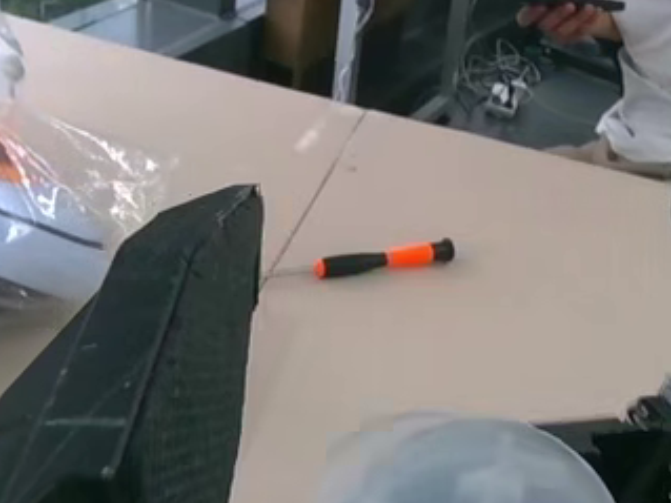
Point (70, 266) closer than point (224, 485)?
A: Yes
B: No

B

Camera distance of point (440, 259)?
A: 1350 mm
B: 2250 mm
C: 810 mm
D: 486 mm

D

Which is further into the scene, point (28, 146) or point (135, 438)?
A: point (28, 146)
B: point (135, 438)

A

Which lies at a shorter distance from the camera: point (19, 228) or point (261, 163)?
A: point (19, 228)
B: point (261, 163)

A

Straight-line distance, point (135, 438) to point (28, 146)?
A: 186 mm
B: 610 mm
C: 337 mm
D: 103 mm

C

